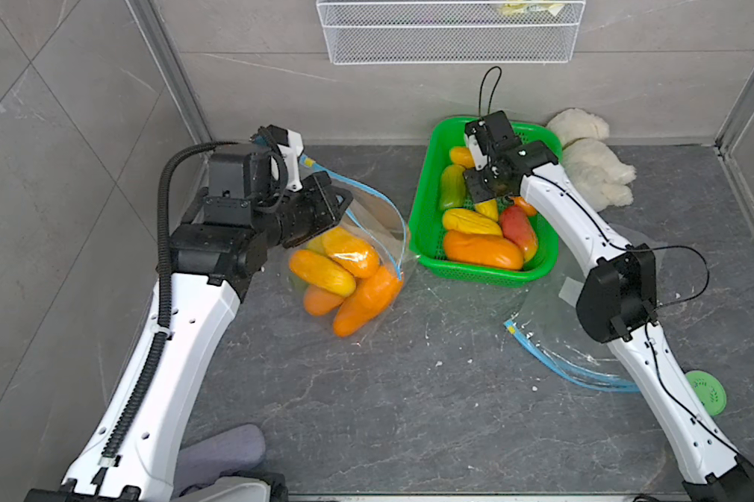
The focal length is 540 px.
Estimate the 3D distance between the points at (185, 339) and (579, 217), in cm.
51.1
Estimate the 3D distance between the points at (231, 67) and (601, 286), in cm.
84.7
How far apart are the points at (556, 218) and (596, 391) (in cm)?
31.3
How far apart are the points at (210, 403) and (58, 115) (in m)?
0.496
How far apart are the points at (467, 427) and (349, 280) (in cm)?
29.4
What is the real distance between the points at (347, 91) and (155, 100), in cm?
37.6
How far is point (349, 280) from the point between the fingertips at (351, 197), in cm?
18.6
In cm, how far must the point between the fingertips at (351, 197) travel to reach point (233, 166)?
23.0
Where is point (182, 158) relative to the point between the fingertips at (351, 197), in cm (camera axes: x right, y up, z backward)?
-15.7, 4.4, 16.4
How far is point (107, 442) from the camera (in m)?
0.404
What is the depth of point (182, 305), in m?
0.474
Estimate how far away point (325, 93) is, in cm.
116.4
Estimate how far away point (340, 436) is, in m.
0.836
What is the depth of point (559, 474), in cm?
80.3
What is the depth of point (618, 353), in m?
0.734
